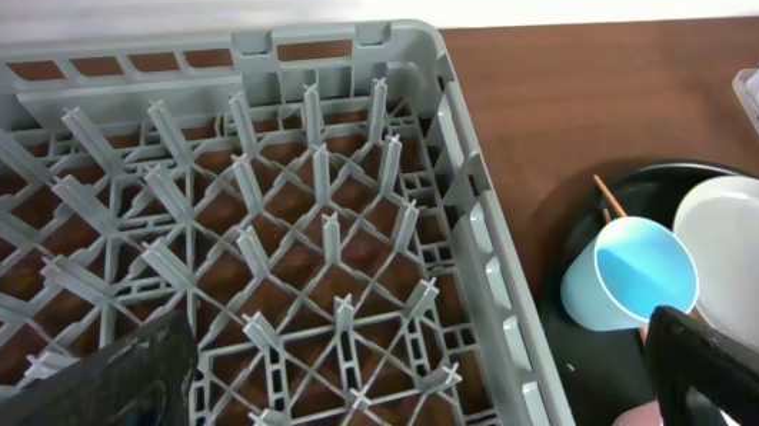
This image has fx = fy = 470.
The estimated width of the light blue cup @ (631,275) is 9.7 cm.
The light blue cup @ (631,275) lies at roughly 35.0 cm from the camera.
